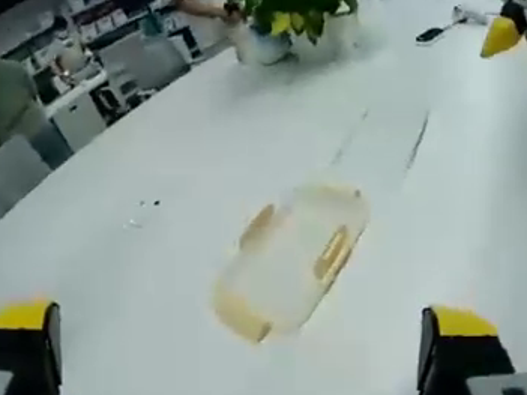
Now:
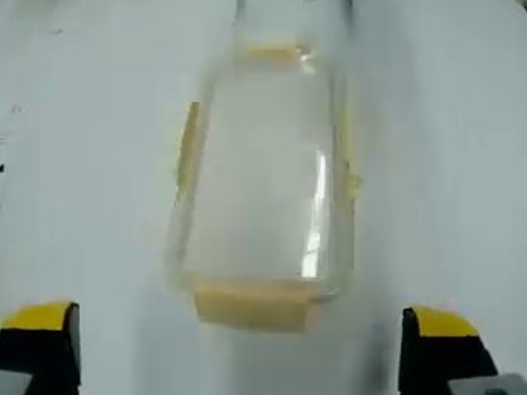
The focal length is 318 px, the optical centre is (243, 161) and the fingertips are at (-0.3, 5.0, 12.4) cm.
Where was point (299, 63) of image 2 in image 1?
[351, 201]
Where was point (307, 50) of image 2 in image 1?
[359, 195]
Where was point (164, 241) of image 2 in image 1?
[215, 278]
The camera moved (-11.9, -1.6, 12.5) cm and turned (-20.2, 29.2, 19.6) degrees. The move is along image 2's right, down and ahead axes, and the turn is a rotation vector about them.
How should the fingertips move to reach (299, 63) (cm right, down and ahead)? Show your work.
Same point in image 1: (351, 201)
Lens distortion: small
With the camera's turn undone = (351, 201) rotated by (20.2, -29.2, -19.6) degrees = (174, 77)
Parallax in x = 174 − 299 = -125 px
Pixels from centre = 174 − 243 = -69 px
Depth = (focal length × move right − pixels from centre × move ahead) / parallax = (318 × (-11.9) − (-69) × 12.5) / (-125) = (-3784.2 − (-862.5)) / (-125) = -2921.7 / (-125) = 23.4 cm
Right of the camera ≈ 4.3 cm
Down from the camera ≈ -7.5 cm
Offset = (right, down, depth) − fingertips = (4.3, -7.5, 23.4) − (-0.3, 5.0, 12.4) = (4.6, -12.5, 11.0) cm
Would closing now pinch that exact spot? no
